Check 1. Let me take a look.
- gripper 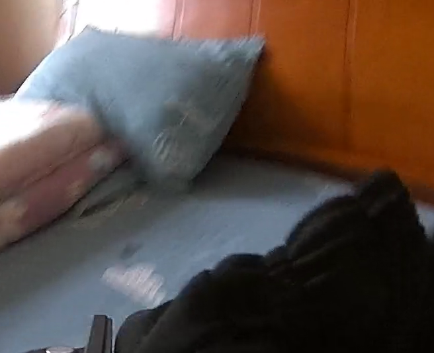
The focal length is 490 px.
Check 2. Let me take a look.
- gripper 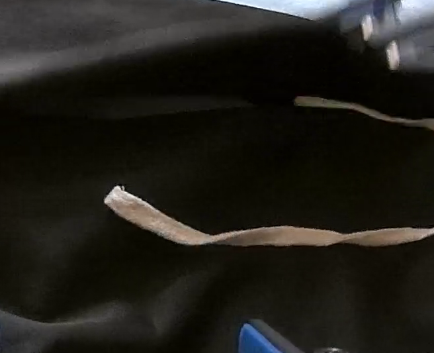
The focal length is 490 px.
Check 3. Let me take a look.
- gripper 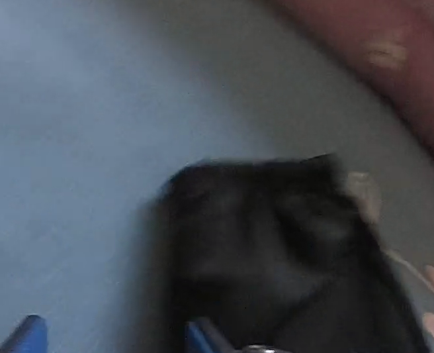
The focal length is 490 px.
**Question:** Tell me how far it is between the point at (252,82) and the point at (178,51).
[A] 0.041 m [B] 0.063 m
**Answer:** [B] 0.063 m

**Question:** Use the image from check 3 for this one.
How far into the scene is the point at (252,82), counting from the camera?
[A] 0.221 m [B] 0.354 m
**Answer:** [B] 0.354 m

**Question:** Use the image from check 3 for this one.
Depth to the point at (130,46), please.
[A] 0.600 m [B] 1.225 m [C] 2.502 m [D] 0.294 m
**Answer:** [D] 0.294 m

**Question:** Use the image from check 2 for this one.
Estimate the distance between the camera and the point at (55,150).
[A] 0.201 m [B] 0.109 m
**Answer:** [A] 0.201 m

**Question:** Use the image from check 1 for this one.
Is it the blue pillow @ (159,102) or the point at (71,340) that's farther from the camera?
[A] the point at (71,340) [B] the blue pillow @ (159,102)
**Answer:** [B] the blue pillow @ (159,102)

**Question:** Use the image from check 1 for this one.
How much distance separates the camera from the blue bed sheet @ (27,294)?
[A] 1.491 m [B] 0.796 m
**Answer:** [B] 0.796 m

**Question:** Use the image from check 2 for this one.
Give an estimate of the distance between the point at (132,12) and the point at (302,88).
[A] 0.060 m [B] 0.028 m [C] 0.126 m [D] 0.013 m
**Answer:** [C] 0.126 m

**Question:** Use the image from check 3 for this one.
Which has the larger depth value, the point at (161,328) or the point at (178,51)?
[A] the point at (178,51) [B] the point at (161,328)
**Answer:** [A] the point at (178,51)

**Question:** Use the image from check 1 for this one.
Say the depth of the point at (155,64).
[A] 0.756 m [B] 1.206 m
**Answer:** [B] 1.206 m

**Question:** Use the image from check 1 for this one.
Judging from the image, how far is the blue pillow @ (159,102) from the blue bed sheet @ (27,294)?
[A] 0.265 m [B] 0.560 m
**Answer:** [B] 0.560 m

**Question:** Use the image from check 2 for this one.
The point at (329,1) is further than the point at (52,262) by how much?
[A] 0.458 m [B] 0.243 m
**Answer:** [B] 0.243 m

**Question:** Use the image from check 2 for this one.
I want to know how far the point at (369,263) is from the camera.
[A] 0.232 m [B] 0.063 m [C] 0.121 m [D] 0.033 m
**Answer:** [A] 0.232 m

